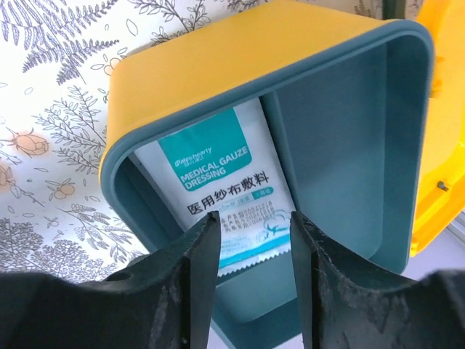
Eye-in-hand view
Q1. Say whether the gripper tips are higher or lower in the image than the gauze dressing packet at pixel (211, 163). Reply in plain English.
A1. The gripper tips are lower in the image.

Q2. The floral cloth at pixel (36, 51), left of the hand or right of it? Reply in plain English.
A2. Left, judging by the image.

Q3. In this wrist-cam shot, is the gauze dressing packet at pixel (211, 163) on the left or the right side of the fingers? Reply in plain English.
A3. Left, judging by the image.

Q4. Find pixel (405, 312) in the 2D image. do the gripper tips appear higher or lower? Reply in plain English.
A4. In the 2D image, the gripper tips appear higher than pixel (405, 312).

